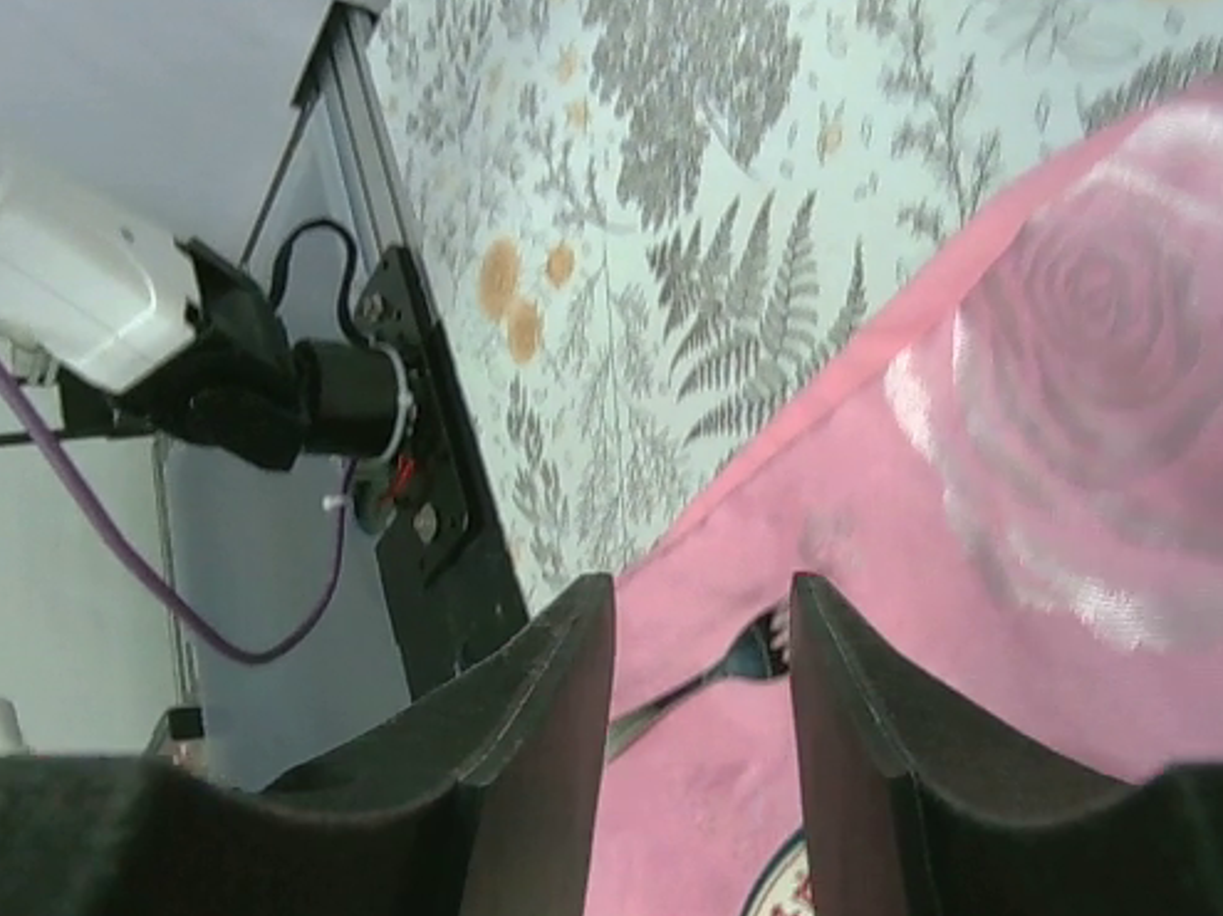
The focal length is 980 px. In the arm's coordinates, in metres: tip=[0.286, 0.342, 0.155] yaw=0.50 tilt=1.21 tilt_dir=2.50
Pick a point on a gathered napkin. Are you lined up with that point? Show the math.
Gathered napkin: pixel (1149, 471)
Where the gripper would land if lowered vertically: (1101, 598)
Error right in the picture: about 0.017 m
Error up in the picture: about 0.028 m
Picture right, in the arm's axes = (cos(yaw), sin(yaw)) = (cos(0.50), sin(0.50)) = (0.878, 0.479)
Picture up, in the arm's axes = (-sin(yaw), cos(yaw)) = (-0.479, 0.878)
Move = error right * picture right + error up * picture up = 0.017 * (0.878, 0.479) + 0.028 * (-0.479, 0.878) = (0.002, 0.033) m
Target = tip + move = (0.286, 0.342) + (0.002, 0.033) = (0.288, 0.375) m
Distance to move = sqrt(0.002^2 + 0.033^2) = 0.033 m
Lined up (within 0.02 m)? 0.033 >= 0.02, so no
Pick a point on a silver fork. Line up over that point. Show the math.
Silver fork: pixel (753, 657)
Where the gripper would land if lowered vertically: (1101, 598)
Error right in the picture: about -0.126 m
Error up in the picture: about -0.019 m
Picture right, in the arm's axes = (cos(yaw), sin(yaw)) = (cos(0.50), sin(0.50)) = (0.878, 0.479)
Picture up, in the arm's axes = (-sin(yaw), cos(yaw)) = (-0.479, 0.878)
Move = error right * picture right + error up * picture up = -0.126 * (0.878, 0.479) + (-0.019) * (-0.479, 0.878) = (-0.102, -0.077) m
Target = tip + move = (0.286, 0.342) + (-0.102, -0.077) = (0.184, 0.265) m
Distance to move = sqrt((-0.102)^2 + (-0.077)^2) = 0.128 m
Already lined up (within 0.02 m)? 0.128 >= 0.02, so no
